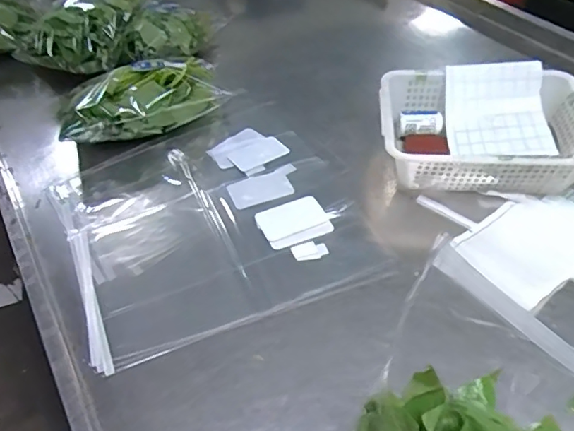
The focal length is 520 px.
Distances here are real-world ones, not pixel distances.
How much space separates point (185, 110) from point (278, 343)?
474mm

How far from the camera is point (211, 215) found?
79.3 centimetres

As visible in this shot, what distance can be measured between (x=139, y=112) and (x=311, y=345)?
1.655 feet

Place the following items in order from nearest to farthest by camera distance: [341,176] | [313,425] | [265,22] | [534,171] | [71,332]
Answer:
[313,425] < [71,332] < [534,171] < [341,176] < [265,22]

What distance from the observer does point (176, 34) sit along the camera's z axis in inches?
41.95

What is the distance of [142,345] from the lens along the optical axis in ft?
2.091

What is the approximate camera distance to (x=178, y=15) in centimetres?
110.1

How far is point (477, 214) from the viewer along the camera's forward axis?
2.652ft

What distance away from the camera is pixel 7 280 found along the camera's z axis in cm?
159.8

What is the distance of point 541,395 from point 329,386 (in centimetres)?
23.6

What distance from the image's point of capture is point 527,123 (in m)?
0.868

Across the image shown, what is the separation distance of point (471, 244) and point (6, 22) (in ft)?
3.285

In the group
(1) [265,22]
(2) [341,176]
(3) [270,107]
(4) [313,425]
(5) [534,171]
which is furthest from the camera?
(1) [265,22]

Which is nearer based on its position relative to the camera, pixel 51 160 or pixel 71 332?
pixel 71 332

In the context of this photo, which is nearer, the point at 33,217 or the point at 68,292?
the point at 68,292

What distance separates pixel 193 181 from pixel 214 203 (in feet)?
0.219

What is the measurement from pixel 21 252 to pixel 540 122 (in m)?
0.823

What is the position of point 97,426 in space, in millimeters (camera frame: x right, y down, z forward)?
(-213, 236, 563)

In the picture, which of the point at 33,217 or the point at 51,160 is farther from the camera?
the point at 51,160

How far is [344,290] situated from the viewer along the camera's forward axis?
70.9cm

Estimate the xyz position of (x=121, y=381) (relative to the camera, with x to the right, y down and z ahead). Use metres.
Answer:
(-0.200, 0.200, 0.608)

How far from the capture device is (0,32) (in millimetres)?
998

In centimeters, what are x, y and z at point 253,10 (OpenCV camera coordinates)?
(-10.4, -63.9, 160.2)
